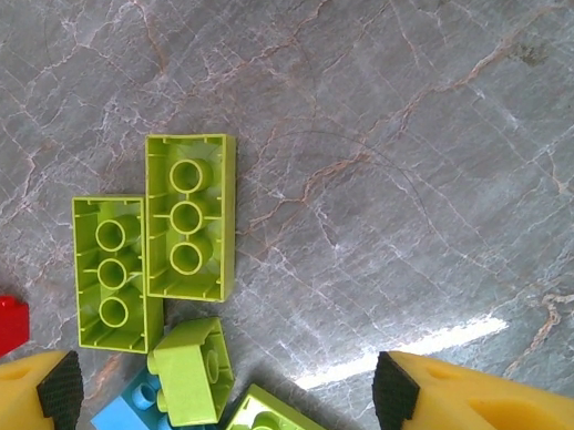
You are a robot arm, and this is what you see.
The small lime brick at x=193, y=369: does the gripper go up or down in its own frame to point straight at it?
down
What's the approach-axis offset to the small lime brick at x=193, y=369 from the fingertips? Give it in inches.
2.0
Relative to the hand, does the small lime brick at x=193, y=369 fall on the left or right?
left
